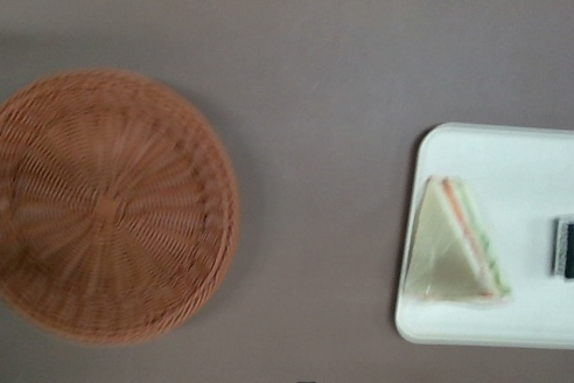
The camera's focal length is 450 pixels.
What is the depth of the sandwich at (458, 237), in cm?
55.9
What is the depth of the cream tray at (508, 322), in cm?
56.8
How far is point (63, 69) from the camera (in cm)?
49.7
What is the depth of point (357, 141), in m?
0.52
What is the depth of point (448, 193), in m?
0.53
